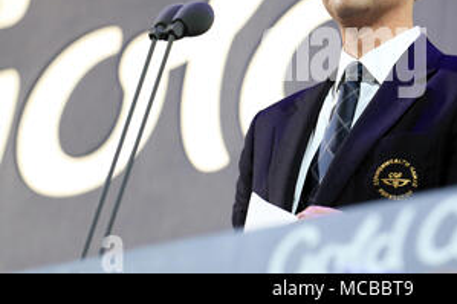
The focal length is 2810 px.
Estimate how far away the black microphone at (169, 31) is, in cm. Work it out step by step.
Edge pixels: (213, 9), (104, 234)
Actual size parallel to the image plane: about 36.2 cm
Apparent size = sqrt((213 - 104)^2 + (234 - 9)^2) = 250 px
Depth = focal length * actual size / apparent size = 2810 * 36.2 / 250 = 406.9 cm
